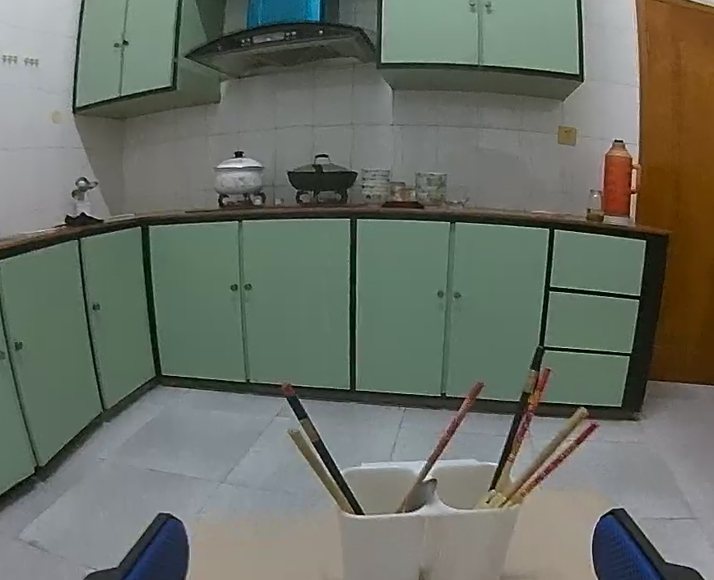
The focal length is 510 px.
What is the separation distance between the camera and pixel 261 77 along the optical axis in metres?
2.371

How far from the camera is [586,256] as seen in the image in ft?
5.601

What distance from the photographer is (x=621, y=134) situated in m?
2.063

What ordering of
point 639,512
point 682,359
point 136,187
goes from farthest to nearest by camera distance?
point 136,187, point 682,359, point 639,512

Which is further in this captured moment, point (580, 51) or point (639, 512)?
point (580, 51)

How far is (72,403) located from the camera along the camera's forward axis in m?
1.575

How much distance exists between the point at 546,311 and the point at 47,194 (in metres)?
2.249

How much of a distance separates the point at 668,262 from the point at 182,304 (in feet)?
7.447

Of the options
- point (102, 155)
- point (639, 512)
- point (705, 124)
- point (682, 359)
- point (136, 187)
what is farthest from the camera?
point (136, 187)

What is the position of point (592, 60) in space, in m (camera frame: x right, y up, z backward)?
(1.069, 1.127, -2.021)

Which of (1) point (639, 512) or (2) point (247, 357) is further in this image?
(2) point (247, 357)

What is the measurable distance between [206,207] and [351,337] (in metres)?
1.154

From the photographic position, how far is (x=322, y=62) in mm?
2287

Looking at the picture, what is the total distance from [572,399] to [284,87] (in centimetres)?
194.9

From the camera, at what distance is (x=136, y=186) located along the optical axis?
102.98 inches

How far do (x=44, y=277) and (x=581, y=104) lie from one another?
2305 mm

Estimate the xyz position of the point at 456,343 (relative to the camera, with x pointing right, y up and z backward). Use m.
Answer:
(0.378, -0.200, -1.880)

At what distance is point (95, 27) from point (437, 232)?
6.442 ft

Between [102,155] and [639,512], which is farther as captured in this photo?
[102,155]

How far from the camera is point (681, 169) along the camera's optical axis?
6.634 feet

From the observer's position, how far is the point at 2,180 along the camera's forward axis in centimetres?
175.8

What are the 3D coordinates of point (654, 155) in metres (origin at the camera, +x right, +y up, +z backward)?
(1.381, 0.692, -2.042)

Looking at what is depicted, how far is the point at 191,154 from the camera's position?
251.8cm
